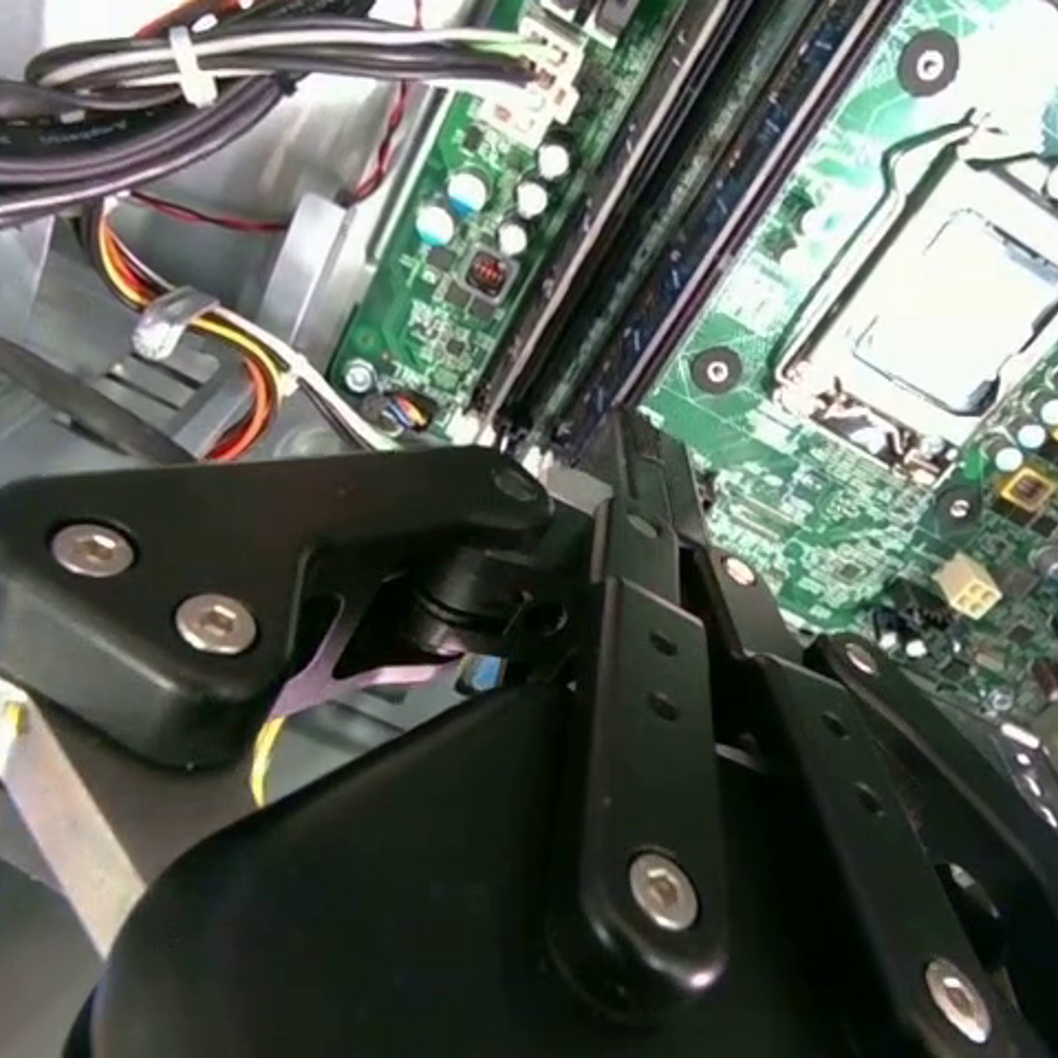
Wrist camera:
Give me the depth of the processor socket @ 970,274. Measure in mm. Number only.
189
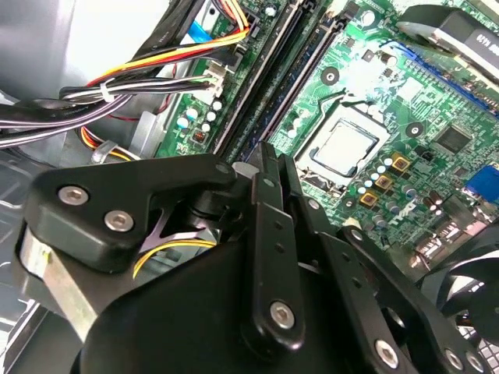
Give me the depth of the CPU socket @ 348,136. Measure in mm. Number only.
220
